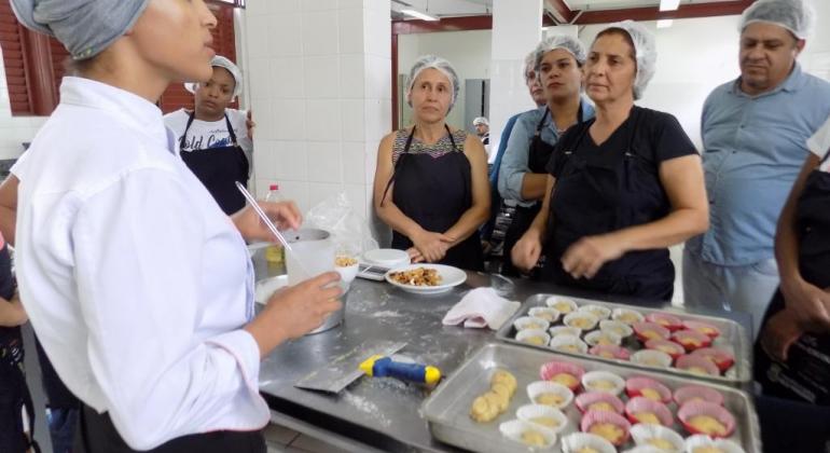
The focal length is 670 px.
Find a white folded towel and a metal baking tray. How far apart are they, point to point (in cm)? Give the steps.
White folded towel: pixel (481, 310), depth ≈ 156.1 cm
Metal baking tray: pixel (724, 342), depth ≈ 144.4 cm
Gap in the image plane ≈ 51.3 cm
Depth gap = 156.1 - 144.4 = 11.7 cm
Straight-line distance = √(gap in the image plane² + depth gap²) = √(51.3² + 11.7²) = 52.6 cm
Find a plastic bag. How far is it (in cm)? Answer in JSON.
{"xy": [342, 225], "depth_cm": 224.1}
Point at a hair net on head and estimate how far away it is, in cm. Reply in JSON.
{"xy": [640, 53], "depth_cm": 173.8}
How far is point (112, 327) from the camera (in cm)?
88.6
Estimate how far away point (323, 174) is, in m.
2.412
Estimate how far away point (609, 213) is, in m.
1.707
